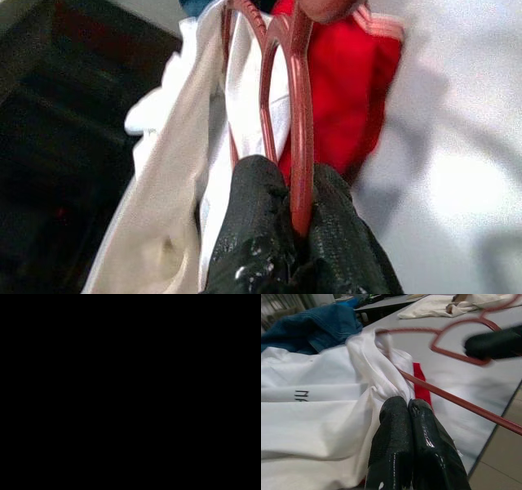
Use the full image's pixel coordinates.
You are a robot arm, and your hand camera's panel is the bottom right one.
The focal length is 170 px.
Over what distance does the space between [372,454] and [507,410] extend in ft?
0.735

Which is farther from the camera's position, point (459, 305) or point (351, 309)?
point (459, 305)

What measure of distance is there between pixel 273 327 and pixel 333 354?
0.801ft

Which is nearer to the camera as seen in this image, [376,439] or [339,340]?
[376,439]

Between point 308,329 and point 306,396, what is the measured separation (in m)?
0.217

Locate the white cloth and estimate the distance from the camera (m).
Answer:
(322,416), 0.145 m

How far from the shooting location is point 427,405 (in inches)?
3.22

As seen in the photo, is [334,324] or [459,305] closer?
[334,324]

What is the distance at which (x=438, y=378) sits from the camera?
0.311 meters

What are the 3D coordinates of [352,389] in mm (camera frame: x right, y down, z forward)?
(-39, -3, 164)

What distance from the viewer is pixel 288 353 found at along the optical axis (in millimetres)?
314

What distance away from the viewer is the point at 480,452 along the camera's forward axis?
0.182m

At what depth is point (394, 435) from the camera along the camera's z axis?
6.2cm

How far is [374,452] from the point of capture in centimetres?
6.2

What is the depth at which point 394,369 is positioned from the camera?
120 mm

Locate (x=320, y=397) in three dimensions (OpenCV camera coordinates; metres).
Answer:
(-0.073, 0.005, 0.167)

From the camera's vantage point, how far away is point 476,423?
0.212 metres

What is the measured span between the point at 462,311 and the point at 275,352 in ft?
1.944
